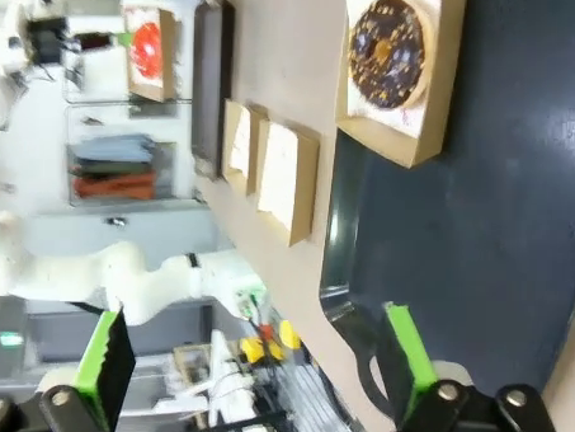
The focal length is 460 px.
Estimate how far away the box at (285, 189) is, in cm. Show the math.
Actual span ~ 15.1 cm
Edges: (282, 240), (289, 127)
Span in the image = sqrt((289 - 282)**2 + (240 - 127)**2) = 113 px
Depth = focal length * actual span / span in the image = 460 * 15.1 / 113 = 61.5 cm
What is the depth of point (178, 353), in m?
4.432
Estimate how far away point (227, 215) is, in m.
0.935
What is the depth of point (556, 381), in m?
0.229
